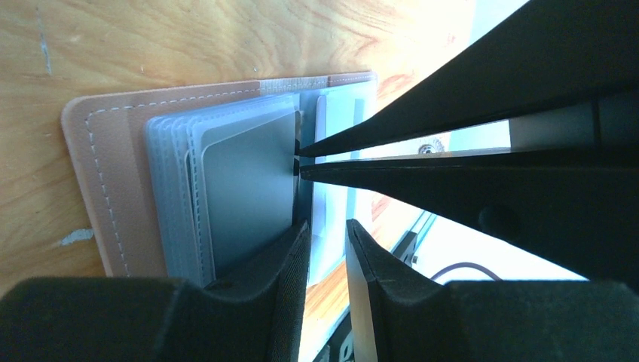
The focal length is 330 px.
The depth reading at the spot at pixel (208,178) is 8.8 cm.
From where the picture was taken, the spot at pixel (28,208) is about 6.4 cm away.
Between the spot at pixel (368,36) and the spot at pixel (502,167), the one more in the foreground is the spot at pixel (502,167).
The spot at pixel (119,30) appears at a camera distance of 7.1 cm.
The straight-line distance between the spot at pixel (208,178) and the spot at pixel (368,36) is 12.9 cm.
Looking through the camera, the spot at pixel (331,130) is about 15.0 cm away.
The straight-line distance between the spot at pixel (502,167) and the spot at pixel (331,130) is 9.2 cm.
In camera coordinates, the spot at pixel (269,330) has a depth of 6.6 cm.
